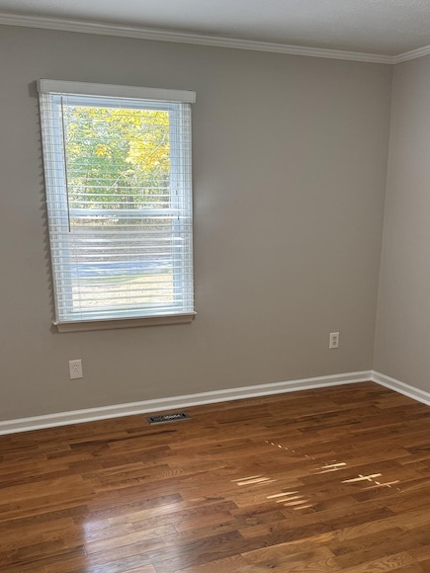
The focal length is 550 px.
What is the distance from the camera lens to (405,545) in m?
2.26

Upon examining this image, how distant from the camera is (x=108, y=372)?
3.66 metres

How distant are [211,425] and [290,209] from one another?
1.64 m

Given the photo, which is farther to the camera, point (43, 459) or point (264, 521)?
point (43, 459)

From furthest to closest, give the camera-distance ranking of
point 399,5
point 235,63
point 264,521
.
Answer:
point 235,63 > point 399,5 > point 264,521

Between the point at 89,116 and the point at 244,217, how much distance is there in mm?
1206

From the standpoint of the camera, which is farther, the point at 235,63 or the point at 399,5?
the point at 235,63

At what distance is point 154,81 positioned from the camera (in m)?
3.56

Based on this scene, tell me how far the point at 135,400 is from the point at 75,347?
0.57 meters

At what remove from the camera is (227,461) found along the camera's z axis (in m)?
3.05

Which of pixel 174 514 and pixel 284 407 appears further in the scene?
pixel 284 407

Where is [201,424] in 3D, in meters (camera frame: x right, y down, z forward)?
(-0.09, 0.91, 3.58)

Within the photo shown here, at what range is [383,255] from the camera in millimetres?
4373

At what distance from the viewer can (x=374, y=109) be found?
13.8ft

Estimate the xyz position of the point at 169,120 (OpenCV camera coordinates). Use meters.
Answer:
(-0.29, -1.05, 3.61)

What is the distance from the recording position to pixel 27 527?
94.5 inches

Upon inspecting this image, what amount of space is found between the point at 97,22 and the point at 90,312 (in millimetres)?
1704

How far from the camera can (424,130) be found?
397 cm

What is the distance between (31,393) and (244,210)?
1884mm

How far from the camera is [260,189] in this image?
3925 mm

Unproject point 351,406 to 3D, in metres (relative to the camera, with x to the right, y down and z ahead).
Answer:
(0.99, 0.87, 3.92)

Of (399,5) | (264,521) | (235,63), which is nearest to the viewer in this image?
(264,521)

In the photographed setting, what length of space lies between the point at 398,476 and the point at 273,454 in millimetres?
699
